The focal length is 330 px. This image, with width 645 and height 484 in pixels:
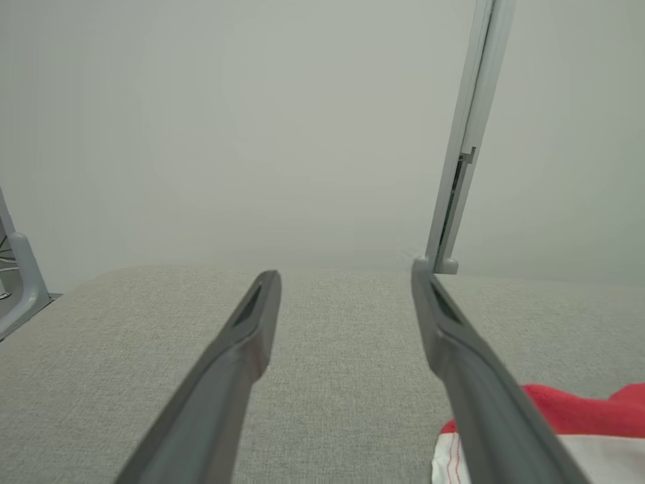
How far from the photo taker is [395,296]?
14.97 inches

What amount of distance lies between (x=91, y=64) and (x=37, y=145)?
0.215 meters

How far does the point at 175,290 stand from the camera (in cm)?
39.5

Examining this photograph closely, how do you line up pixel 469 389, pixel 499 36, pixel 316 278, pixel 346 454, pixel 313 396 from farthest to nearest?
pixel 499 36 > pixel 316 278 > pixel 313 396 > pixel 346 454 > pixel 469 389

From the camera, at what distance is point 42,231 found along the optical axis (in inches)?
31.66

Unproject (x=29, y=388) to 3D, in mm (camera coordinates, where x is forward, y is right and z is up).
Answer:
(261, -226, -114)

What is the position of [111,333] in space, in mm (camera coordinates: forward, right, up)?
(321, -198, -87)

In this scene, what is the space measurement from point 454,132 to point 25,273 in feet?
3.525

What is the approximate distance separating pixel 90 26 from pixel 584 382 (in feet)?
2.978

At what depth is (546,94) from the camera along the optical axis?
0.629 meters

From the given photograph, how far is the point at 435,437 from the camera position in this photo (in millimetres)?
213

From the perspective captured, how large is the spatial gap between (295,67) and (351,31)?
121 millimetres

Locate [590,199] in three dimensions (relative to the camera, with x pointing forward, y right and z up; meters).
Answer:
(0.705, 0.629, 0.100)

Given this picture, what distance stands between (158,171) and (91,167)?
0.460 feet

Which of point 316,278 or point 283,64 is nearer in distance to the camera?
point 316,278

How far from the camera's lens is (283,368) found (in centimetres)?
27.2

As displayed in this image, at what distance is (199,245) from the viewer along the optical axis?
2.629ft

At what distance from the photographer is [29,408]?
24.3 centimetres

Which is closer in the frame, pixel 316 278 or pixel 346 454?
pixel 346 454

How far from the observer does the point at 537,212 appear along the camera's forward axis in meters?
0.724

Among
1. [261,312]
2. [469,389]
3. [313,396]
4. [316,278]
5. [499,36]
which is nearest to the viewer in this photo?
[469,389]

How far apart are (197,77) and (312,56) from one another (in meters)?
0.223

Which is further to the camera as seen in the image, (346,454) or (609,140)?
(609,140)
